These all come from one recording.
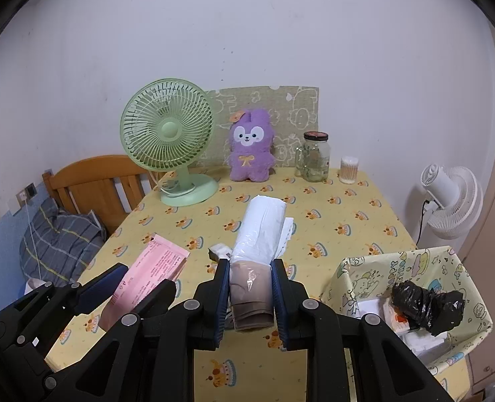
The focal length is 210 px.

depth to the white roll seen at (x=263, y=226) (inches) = 5.0
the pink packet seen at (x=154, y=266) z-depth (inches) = 5.3
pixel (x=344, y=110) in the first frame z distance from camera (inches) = 22.3
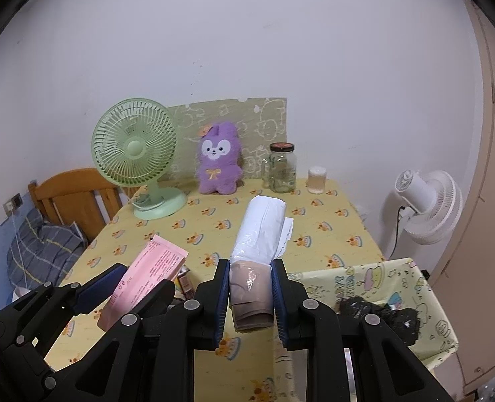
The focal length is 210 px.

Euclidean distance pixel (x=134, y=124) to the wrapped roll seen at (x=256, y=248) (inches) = 16.4
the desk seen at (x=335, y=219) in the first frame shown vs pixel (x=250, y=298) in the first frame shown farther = desk seen at (x=335, y=219) in the first frame shown
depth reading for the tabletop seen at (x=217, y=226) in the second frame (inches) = 18.8
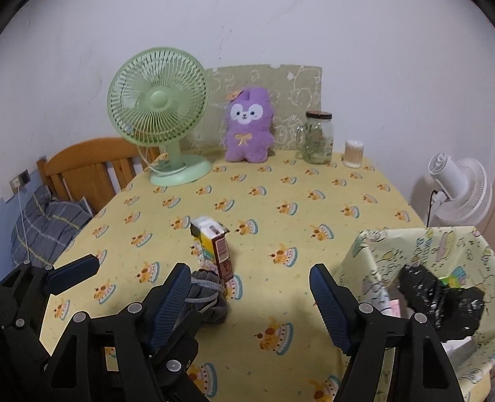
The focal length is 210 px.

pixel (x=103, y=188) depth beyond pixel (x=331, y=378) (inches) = 25.8
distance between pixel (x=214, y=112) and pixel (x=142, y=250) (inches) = 18.9
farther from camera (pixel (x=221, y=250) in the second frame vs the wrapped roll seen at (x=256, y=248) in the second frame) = pixel (x=221, y=250) in the second frame
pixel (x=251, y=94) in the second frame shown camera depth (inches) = 23.0
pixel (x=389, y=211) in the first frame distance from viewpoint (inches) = 16.8
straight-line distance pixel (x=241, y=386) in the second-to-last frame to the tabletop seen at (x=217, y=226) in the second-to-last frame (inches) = 13.9
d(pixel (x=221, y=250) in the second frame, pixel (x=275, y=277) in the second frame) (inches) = 12.5
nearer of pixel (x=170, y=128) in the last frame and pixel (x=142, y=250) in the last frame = pixel (x=142, y=250) in the last frame
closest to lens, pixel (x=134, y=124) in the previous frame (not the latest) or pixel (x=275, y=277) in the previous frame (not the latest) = pixel (x=275, y=277) in the previous frame (not the latest)
